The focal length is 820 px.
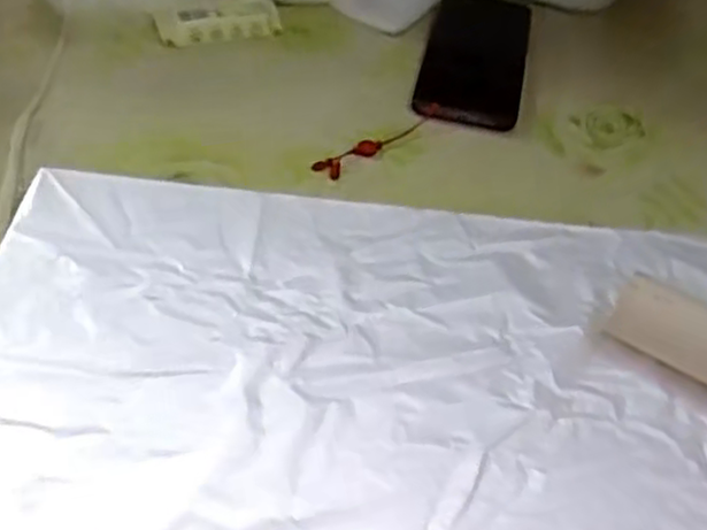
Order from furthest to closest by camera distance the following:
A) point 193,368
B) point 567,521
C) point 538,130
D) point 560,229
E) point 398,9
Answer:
point 398,9, point 538,130, point 560,229, point 193,368, point 567,521

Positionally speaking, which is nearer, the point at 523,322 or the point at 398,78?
the point at 523,322

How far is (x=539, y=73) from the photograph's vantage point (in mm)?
629

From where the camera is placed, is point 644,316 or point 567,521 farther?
point 644,316

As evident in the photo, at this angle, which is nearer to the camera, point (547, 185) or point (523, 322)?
point (523, 322)

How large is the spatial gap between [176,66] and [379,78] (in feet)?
0.500

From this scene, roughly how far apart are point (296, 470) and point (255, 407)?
0.042 m

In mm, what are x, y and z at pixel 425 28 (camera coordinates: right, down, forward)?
(59, -191, 673)

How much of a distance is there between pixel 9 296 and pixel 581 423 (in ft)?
1.063

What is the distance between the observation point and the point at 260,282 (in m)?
0.483

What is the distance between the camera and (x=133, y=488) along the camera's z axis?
39.3 cm

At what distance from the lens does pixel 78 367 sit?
17.35 inches

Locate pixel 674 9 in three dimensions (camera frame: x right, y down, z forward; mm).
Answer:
(260, -207, 676)

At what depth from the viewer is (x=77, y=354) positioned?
44.5 centimetres

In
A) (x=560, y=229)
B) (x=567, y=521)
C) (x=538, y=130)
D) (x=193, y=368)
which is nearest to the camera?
(x=567, y=521)

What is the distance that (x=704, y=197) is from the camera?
0.552m

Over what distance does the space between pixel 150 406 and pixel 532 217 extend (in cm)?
27.3

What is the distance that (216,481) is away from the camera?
1.315ft

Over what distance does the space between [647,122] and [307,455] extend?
367 mm

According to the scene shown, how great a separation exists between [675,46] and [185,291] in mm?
434

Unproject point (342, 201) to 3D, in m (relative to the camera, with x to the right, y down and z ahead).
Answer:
(-0.007, -0.041, 0.531)

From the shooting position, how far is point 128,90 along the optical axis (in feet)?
1.943

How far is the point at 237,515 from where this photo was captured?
392mm
